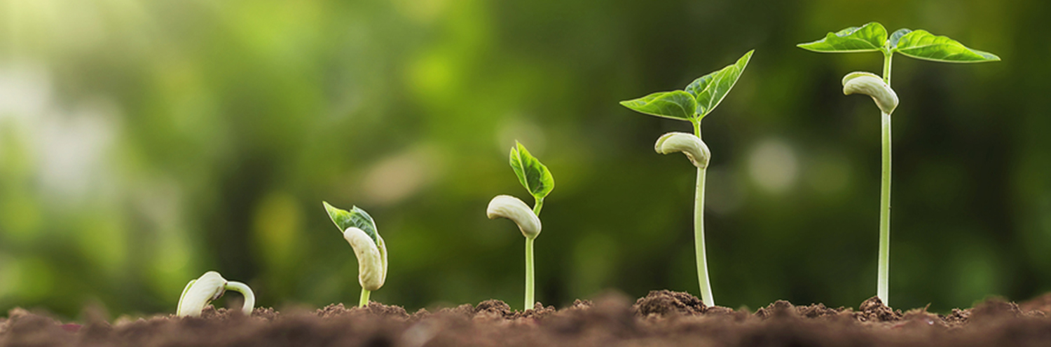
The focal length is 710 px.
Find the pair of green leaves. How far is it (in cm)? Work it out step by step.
Pixel: (899, 45)
Edges: (800, 43), (998, 58)
Size in pixels = sqrt((998 - 800)^2 + (58 - 43)^2) = 199 px
Physical size ≈ 6.5 cm
Depth = focal length * physical size / size in pixels = 710 * 6.5 / 199 = 23.2 cm
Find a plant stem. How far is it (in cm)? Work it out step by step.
Pixel: (884, 202)
Edges: (884, 303), (888, 52)
Size in pixels = sqrt((888 - 884)^2 + (303 - 52)^2) = 251 px
Physical size ≈ 8.4 cm
Depth = focal length * physical size / size in pixels = 710 * 8.4 / 251 = 23.8 cm
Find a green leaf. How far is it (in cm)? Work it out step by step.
Pixel: (939, 48)
Edges: (897, 41), (998, 59)
Size in pixels = sqrt((998 - 897)^2 + (59 - 41)^2) = 103 px
Physical size ≈ 3.4 cm
Depth = focal length * physical size / size in pixels = 710 * 3.4 / 103 = 23.4 cm
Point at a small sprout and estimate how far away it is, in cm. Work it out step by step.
Pixel: (888, 96)
Edges: (878, 296), (897, 31)
Size in pixels = sqrt((897 - 878)^2 + (296 - 31)^2) = 266 px
Physical size ≈ 8.7 cm
Depth = focal length * physical size / size in pixels = 710 * 8.7 / 266 = 23.2 cm
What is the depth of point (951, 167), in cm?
33.8
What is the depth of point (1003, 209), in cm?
33.8
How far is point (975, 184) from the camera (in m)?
0.34
